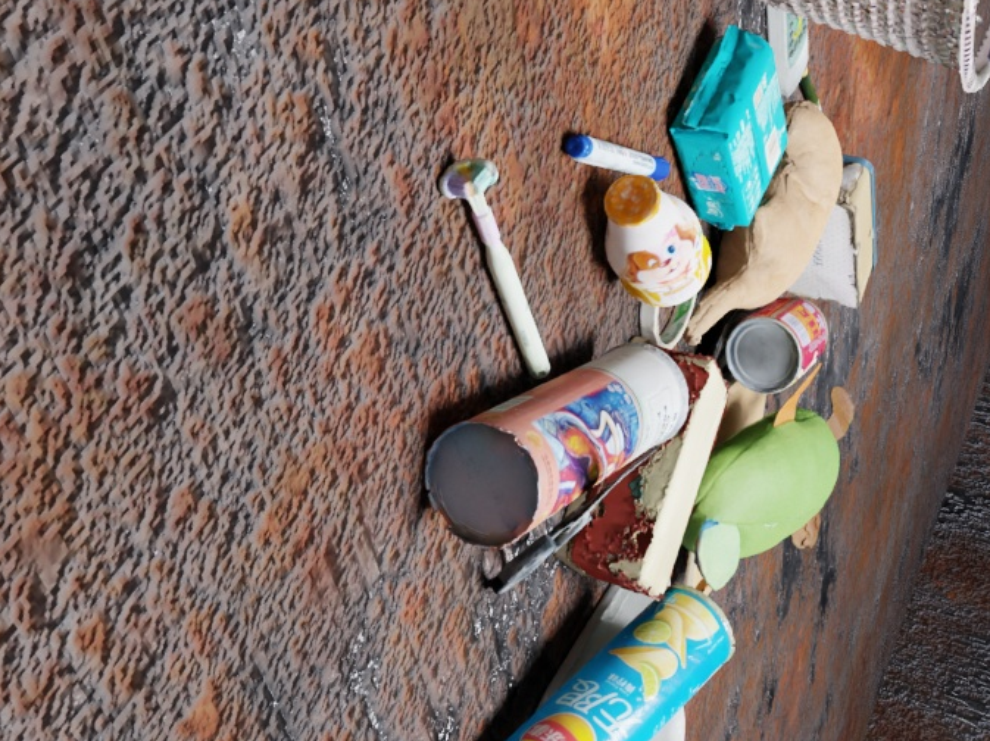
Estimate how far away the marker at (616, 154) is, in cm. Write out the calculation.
Edge pixels: (562, 143), (669, 172)
Physical size across the line of sight ≈ 6.9 cm
Size in pixels = √((669 - 562)² + (172 - 143)²) = 111 px
Focal length ≈ 1350 px
Distance = focal length × physical size / size in pixels = 1350 × 6.9 / 111 = 83.9 cm
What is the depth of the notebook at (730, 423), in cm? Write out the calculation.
Edge pixels: (747, 389), (677, 580)
Physical size across the line of sight ≈ 17.8 cm
Size in pixels = √((747 - 677)² + (580 - 389)²) = 203 px
Distance = focal length × physical size / size in pixels = 1350 × 17.8 / 203 = 118.4 cm
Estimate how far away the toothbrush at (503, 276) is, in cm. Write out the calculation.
Edge pixels: (474, 158), (534, 378)
Physical size across the line of sight ≈ 12.4 cm
Size in pixels = √((534 - 474)² + (378 - 158)²) = 228 px
Distance = focal length × physical size / size in pixels = 1350 × 12.4 / 228 = 73.4 cm
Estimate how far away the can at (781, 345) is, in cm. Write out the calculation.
Edge pixels: (730, 377), (819, 308)
Physical size across the line of sight ≈ 9.5 cm
Size in pixels = √((819 - 730)² + (377 - 308)²) = 113 px
Distance = focal length × physical size / size in pixels = 1350 × 9.5 / 113 = 113.5 cm
